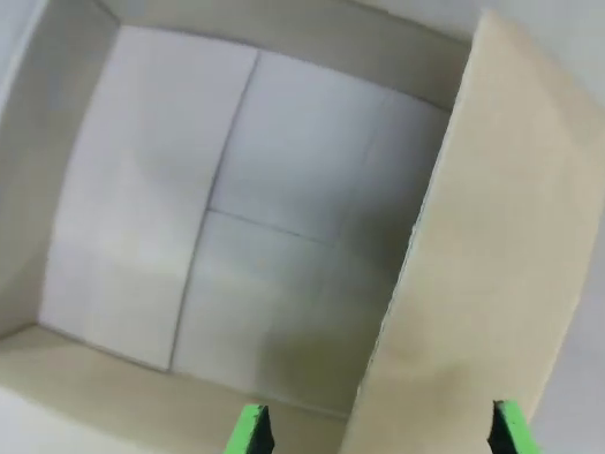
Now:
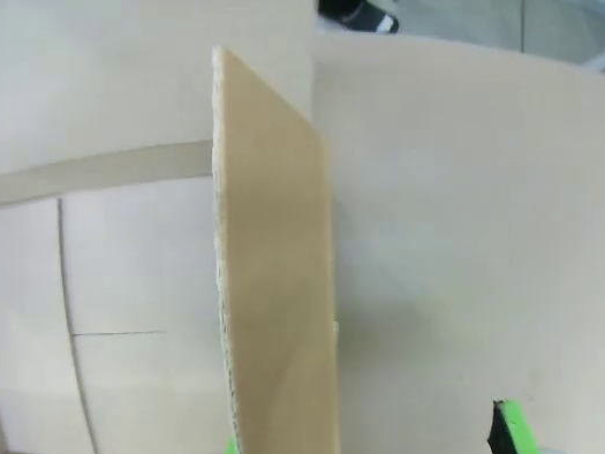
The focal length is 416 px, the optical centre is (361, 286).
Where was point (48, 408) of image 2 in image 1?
[131, 286]
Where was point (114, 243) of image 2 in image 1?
[318, 129]
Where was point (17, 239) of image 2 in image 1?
[182, 71]
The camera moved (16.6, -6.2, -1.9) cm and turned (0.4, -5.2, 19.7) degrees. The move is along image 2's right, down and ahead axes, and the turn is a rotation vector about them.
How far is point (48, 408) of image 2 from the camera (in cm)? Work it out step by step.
In image 1: (131, 286)
Lens distortion: too large to triangulate
Estimated depth ≈ 30.5 cm
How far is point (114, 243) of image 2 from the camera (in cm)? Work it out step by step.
In image 1: (318, 129)
Lens distortion: too large to triangulate
Estimated depth ≈ 30.5 cm
